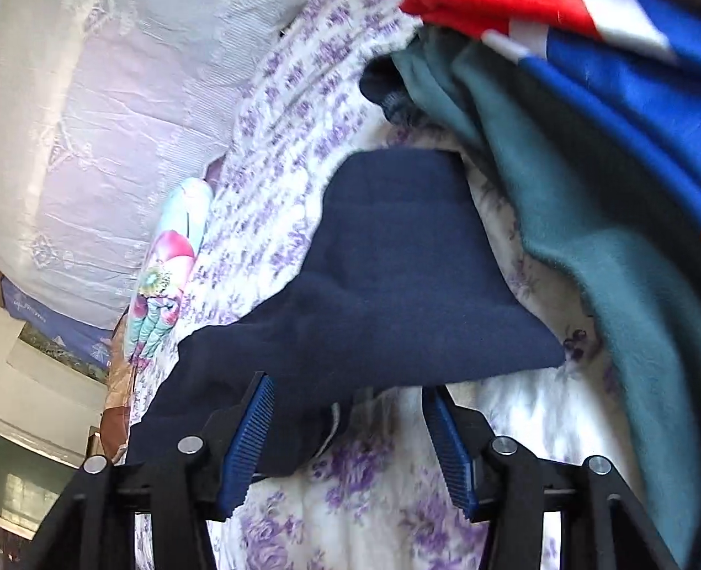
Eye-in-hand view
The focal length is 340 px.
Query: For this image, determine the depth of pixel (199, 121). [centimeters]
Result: 77.2 cm
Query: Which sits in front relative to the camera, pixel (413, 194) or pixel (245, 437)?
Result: pixel (245, 437)
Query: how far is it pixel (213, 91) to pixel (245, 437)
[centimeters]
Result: 87.7 cm
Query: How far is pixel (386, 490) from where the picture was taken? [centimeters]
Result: 14.4 cm
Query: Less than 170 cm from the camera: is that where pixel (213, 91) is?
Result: yes
